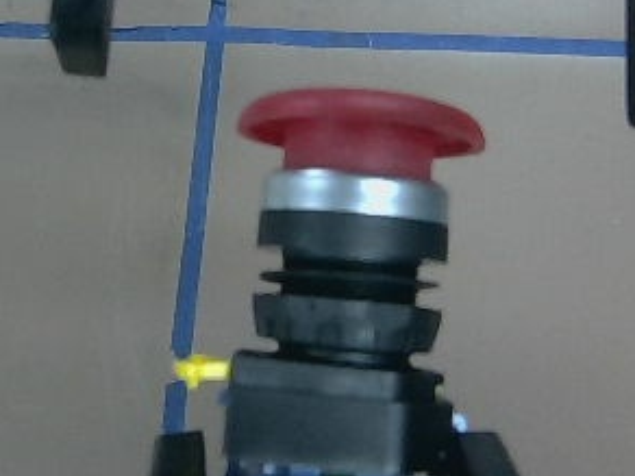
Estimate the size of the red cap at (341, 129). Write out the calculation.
Physical size ≈ 3.6 cm
Edge pixels: (240, 121), (484, 142)
Size in the image = √((484 − 240)² + (142 − 121)²) = 245 px
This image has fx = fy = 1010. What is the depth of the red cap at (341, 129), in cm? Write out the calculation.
Depth = focal length × physical size ÷ size in the image = 1010 × 3.6 ÷ 245 = 14.8 cm
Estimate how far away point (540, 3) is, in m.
0.55
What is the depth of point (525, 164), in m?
0.51
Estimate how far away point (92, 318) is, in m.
0.49
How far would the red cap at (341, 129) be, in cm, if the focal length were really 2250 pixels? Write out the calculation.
Depth = focal length × physical size ÷ size in the image = 2250 × 3.6 ÷ 245 = 33.1 cm
